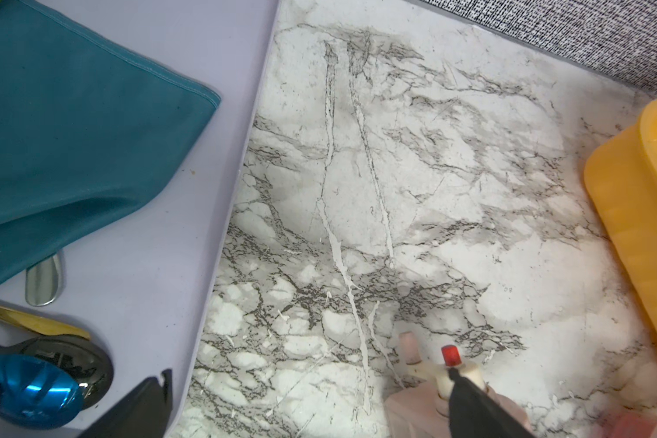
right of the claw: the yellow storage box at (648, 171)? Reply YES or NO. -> YES
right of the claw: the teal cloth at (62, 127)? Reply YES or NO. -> NO
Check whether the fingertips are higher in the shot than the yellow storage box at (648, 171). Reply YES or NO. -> NO
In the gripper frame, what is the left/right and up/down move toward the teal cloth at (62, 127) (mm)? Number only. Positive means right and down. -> [-169, -52]
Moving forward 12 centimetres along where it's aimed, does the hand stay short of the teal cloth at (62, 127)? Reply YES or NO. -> YES
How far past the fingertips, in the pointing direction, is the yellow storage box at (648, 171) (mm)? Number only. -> 174
